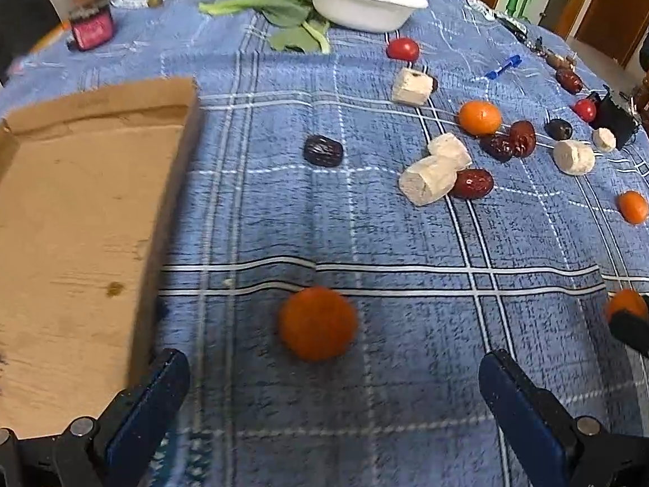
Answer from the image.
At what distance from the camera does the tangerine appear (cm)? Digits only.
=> 14.3
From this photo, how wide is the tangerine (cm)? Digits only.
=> 3.7
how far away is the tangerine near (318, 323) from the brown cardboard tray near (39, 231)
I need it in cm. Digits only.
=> 19.9
